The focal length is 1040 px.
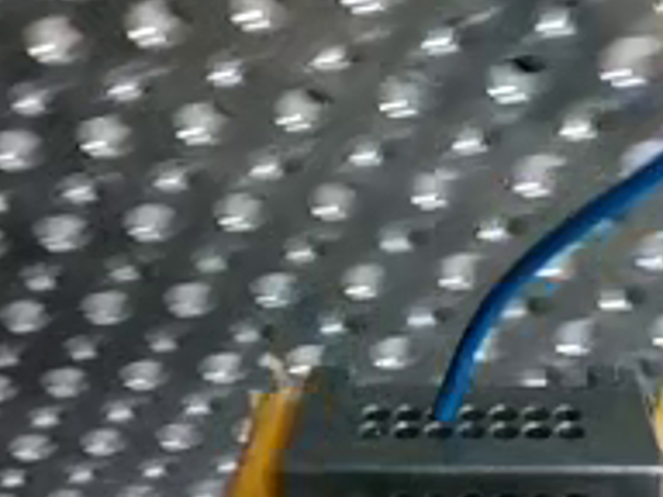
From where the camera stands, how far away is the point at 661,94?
0.174 meters

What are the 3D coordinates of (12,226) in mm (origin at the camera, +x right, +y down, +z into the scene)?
(-65, -4, 225)

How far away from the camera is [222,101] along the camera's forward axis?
0.640 feet

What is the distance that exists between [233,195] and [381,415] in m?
0.099

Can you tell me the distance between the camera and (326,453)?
0.363 ft

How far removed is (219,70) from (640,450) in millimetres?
114

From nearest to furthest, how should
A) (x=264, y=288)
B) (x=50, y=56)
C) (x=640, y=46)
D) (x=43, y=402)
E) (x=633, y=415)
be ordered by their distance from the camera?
1. (x=633, y=415)
2. (x=640, y=46)
3. (x=50, y=56)
4. (x=264, y=288)
5. (x=43, y=402)

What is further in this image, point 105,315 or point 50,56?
point 105,315

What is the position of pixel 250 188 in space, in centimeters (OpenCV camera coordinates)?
(-1.6, -1.2, 20.5)

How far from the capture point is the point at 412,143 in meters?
0.191

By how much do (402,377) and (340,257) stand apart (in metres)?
0.034

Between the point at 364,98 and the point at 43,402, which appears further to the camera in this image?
the point at 43,402

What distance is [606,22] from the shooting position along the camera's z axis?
0.169 meters

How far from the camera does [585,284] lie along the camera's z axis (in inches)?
7.93

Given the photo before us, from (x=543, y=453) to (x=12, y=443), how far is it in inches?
7.59

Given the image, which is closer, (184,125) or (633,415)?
(633,415)

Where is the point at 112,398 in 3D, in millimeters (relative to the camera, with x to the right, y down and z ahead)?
(-51, 35, 251)

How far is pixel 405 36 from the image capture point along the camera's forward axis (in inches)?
7.05

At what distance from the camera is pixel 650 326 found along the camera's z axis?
0.667 feet

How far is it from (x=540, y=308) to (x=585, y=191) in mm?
29

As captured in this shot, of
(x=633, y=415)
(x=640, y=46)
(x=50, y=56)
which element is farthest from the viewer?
(x=50, y=56)

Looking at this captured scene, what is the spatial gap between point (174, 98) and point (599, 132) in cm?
7.8

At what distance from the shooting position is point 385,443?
0.111m
